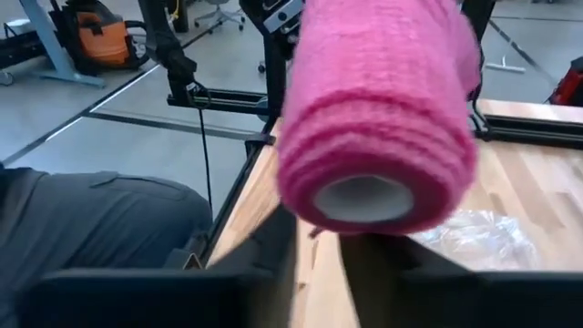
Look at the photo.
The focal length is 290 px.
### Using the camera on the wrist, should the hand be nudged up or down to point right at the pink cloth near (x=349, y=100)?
up

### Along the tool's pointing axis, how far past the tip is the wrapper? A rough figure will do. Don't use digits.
two hundred fifty-five millimetres

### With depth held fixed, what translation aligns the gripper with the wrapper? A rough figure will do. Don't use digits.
two hundred sixty-two millimetres to the right, one hundred ninety-three millimetres down

